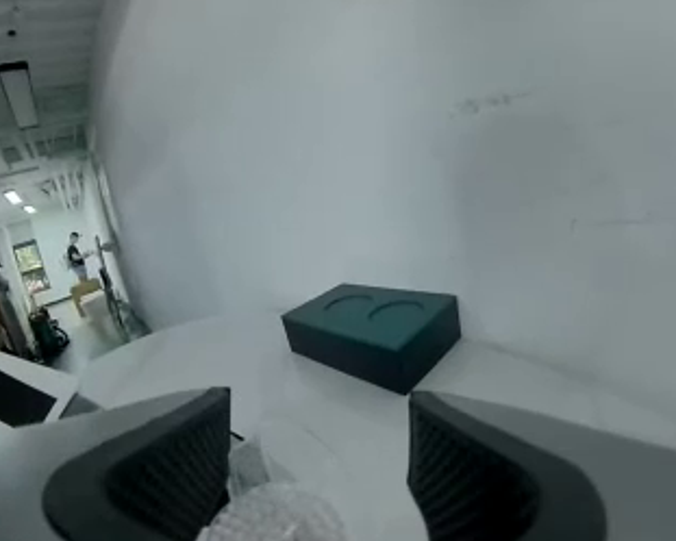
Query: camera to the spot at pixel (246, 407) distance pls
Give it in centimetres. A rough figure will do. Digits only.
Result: 44
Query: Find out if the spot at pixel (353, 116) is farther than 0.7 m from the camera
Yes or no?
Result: no
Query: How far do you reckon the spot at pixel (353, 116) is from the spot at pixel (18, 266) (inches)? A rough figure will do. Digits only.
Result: 192
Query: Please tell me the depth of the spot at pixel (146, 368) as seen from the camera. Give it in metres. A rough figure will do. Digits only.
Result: 0.62
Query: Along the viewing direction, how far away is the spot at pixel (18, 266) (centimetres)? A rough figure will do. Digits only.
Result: 313
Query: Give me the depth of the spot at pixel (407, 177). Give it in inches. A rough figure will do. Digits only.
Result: 17
